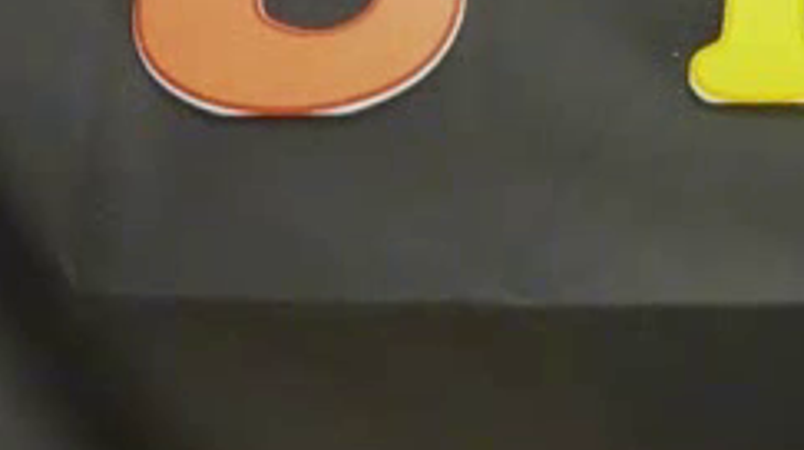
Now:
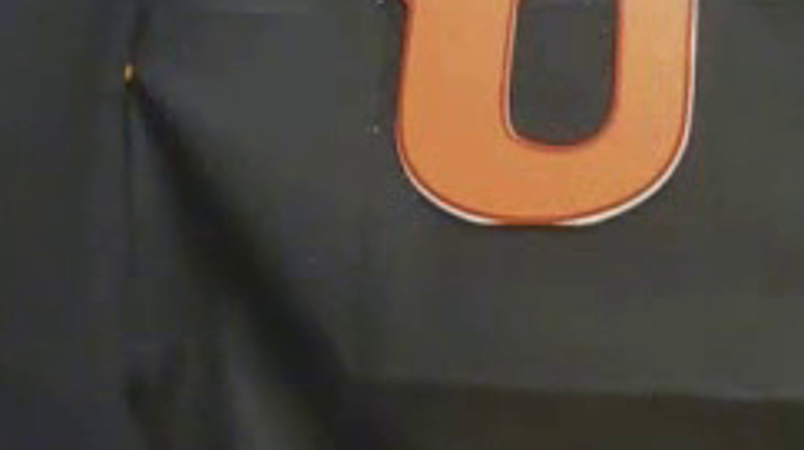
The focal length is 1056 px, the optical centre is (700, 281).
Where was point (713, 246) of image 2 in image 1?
[487, 137]
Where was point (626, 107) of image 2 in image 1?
out of view
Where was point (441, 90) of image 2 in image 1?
out of view
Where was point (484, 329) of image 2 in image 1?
[225, 235]
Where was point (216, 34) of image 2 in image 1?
out of view
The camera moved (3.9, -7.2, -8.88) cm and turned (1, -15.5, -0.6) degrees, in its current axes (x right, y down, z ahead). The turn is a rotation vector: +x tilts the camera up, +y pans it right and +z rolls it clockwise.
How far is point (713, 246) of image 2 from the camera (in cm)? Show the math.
Same point in image 1: (487, 137)
Lens distortion: too large to triangulate
Estimated depth ≈ 83.6 cm
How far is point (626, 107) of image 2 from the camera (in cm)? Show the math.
Same point in image 1: out of view, so can't triangulate
Estimated depth ≈ 86.1 cm
